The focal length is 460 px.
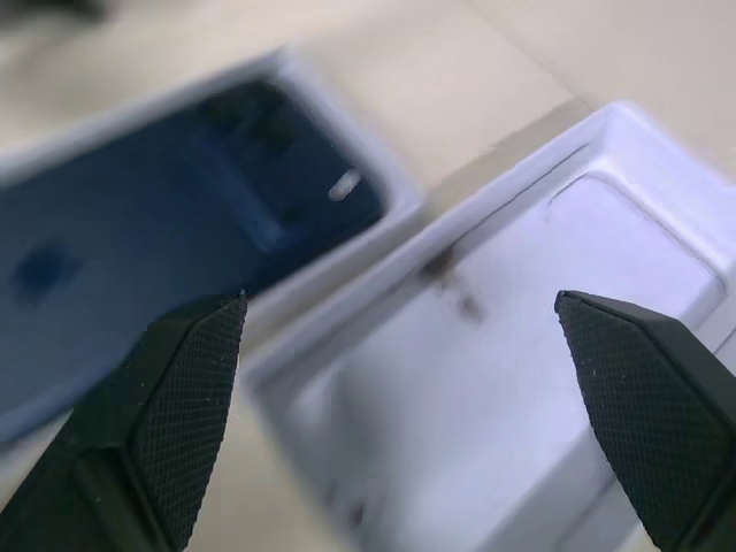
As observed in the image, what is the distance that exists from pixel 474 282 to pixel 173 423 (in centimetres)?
13.0

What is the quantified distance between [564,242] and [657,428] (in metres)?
0.13

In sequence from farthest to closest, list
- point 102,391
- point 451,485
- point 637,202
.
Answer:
point 637,202 → point 451,485 → point 102,391

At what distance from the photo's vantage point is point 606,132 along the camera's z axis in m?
0.21

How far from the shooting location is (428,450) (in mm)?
144

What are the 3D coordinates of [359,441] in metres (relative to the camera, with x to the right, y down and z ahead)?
(-0.001, 0.053, 0.144)

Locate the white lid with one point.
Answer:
(506,381)

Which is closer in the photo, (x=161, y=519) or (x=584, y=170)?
(x=161, y=519)

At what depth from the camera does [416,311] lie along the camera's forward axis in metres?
0.17

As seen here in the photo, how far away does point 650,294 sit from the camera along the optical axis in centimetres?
17.5

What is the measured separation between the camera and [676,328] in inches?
2.89

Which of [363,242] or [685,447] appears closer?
[685,447]

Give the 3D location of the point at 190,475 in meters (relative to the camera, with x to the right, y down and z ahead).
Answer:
(-0.026, 0.031, 0.069)

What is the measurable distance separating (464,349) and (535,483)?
0.05 meters

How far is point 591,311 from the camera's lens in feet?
0.29

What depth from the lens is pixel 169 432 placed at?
0.207 feet

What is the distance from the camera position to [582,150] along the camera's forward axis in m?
0.21
